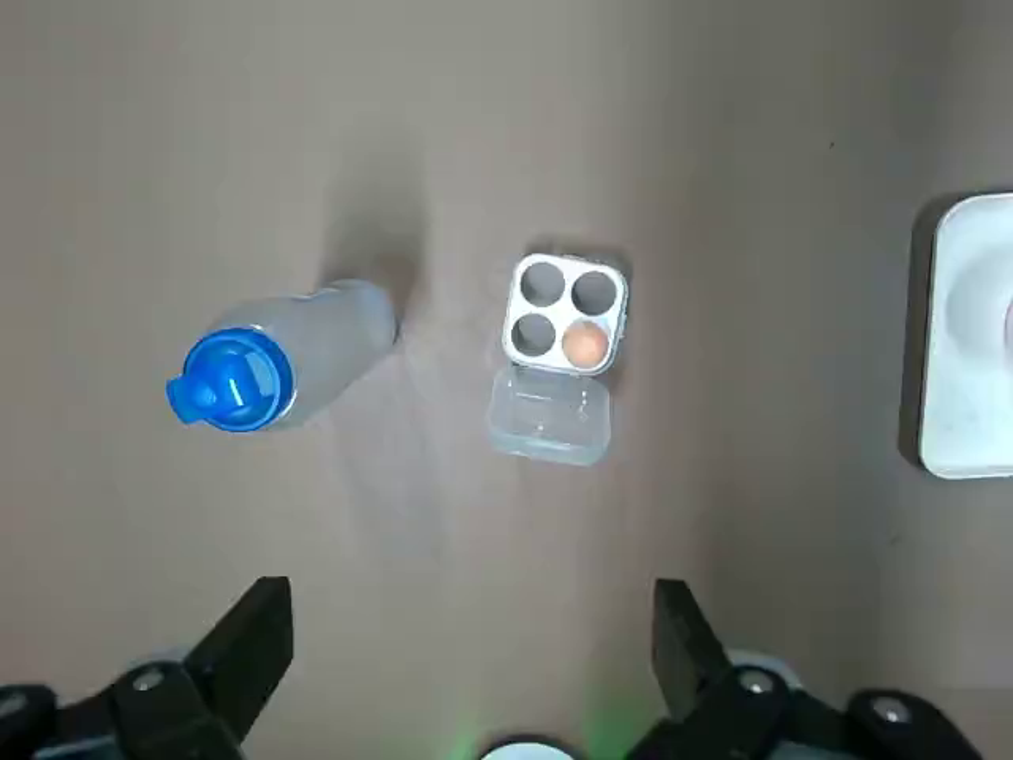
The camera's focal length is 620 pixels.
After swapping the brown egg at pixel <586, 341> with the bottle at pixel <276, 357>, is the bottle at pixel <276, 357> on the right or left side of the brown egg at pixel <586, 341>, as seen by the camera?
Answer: Right
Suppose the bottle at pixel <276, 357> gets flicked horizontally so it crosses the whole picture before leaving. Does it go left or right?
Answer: Right
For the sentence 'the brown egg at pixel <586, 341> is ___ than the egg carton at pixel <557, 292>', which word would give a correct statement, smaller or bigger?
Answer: Smaller
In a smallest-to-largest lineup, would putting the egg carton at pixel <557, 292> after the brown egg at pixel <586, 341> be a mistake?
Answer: No
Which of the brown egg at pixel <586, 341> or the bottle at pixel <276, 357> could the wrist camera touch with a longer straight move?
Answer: The brown egg
